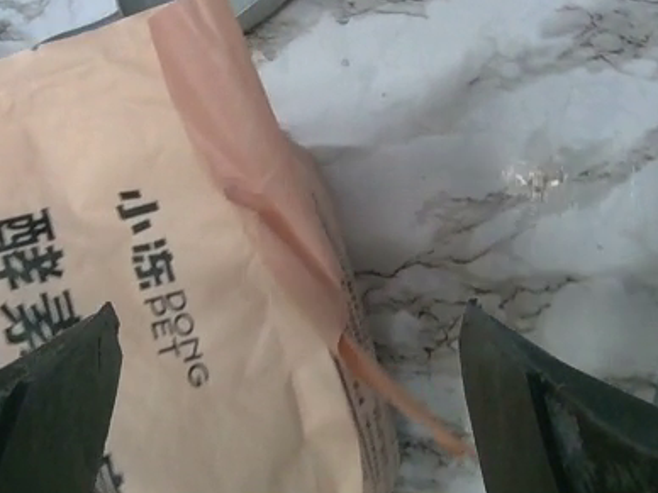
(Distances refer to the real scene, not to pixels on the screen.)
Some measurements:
straight-line distance the spot at pixel (594, 221) to the spot at pixel (200, 16): 19.2 centimetres
straight-line distance the spot at pixel (419, 185) to the spot at pixel (367, 295): 6.3 centimetres
straight-line distance the spot at pixel (256, 427) to the spot at pixel (336, 149): 17.0 centimetres
range to the spot at pixel (594, 221): 29.2 centimetres
estimated depth of the spot at pixel (497, 187): 31.1 centimetres
the spot at pixel (367, 295) distance from lens: 34.6 centimetres
the spot at pixel (200, 16) or the spot at pixel (256, 427) in front: the spot at pixel (200, 16)
depth to the spot at pixel (336, 149): 34.8 centimetres
